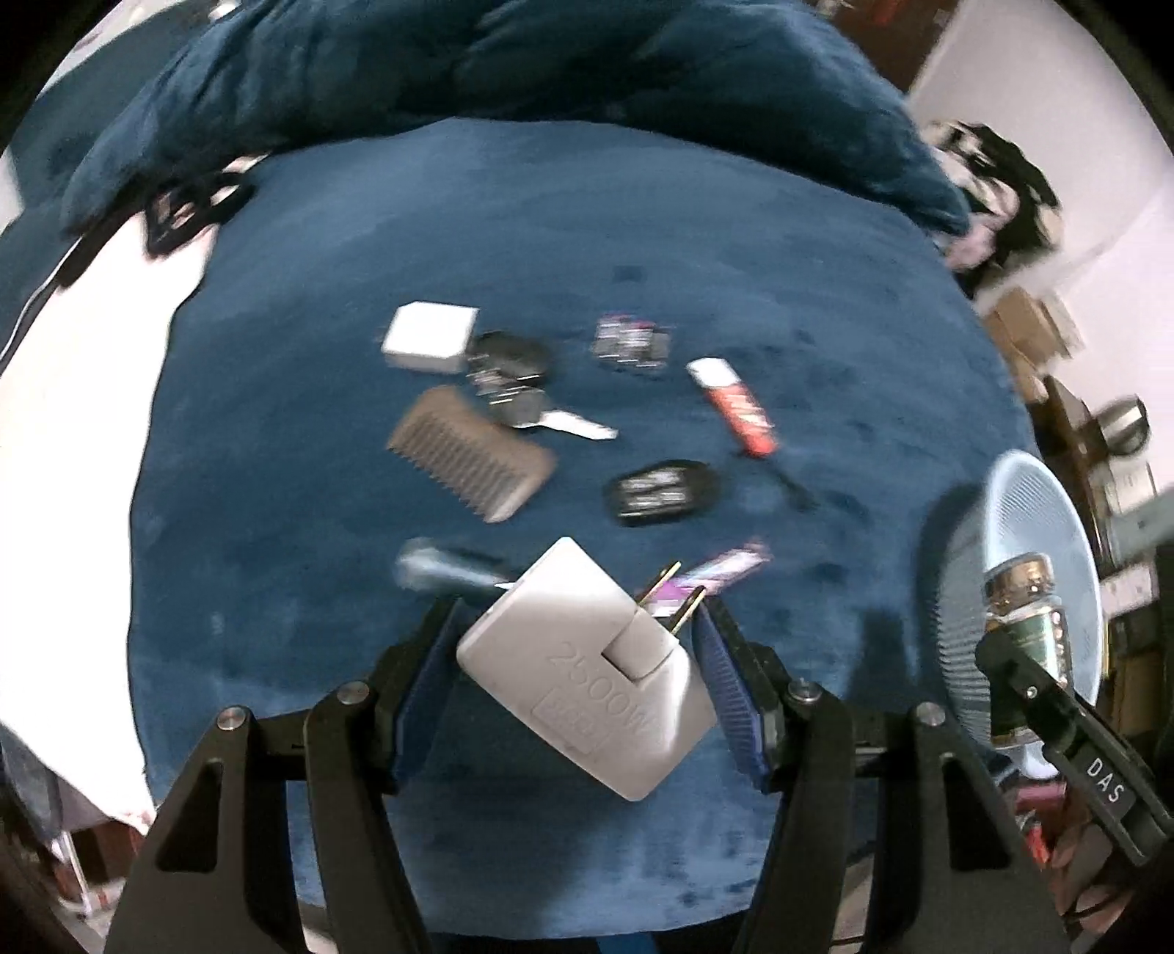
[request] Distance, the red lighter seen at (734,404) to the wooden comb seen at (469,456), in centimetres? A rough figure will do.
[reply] 17 centimetres
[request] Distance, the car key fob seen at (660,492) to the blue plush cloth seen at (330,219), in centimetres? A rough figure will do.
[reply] 41 centimetres
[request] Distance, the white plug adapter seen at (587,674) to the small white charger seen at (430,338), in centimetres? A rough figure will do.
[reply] 23 centimetres
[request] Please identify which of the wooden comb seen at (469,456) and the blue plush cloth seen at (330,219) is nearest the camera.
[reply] the wooden comb
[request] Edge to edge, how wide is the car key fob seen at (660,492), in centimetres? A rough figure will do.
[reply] 3 centimetres
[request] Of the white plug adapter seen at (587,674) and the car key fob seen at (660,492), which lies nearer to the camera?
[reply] the white plug adapter
